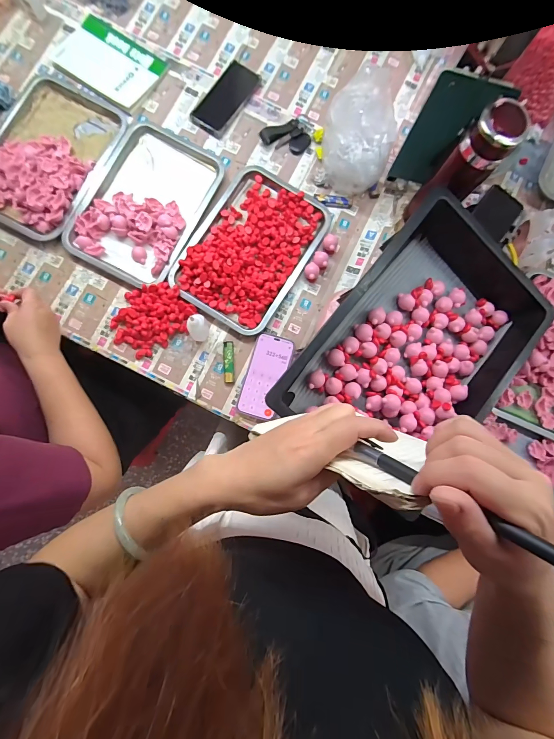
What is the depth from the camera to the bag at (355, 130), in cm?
63.2
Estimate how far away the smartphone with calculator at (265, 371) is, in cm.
62.4
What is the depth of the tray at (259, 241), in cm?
64.4
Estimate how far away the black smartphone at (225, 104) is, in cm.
69.0
